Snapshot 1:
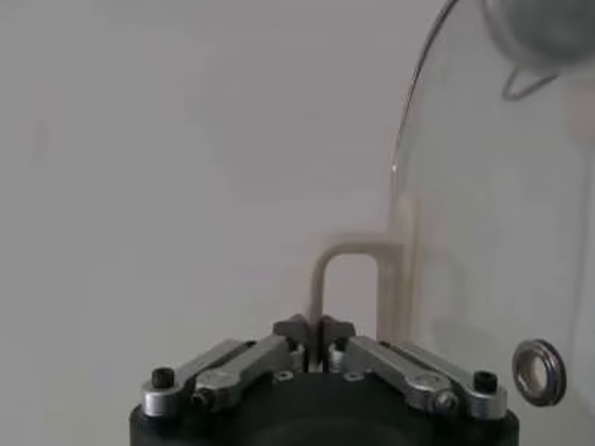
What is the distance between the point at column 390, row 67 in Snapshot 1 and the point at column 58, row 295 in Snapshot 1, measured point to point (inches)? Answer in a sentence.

The distance is about 17.9 in.

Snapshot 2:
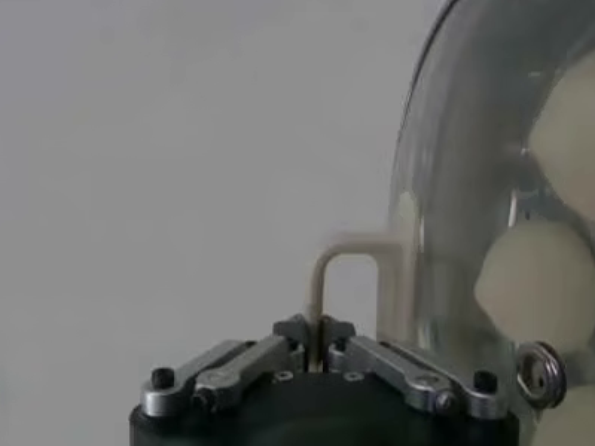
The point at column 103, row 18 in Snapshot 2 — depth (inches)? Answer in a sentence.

The camera is 19.9 in from the point at column 103, row 18 in Snapshot 2.

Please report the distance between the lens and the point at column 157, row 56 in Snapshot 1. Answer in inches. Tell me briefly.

Estimated at 20.4 in.

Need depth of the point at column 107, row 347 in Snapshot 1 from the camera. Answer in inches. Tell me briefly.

About 22.7 in from the camera.

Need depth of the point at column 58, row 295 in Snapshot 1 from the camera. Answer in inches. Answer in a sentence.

It's about 22.1 in away.

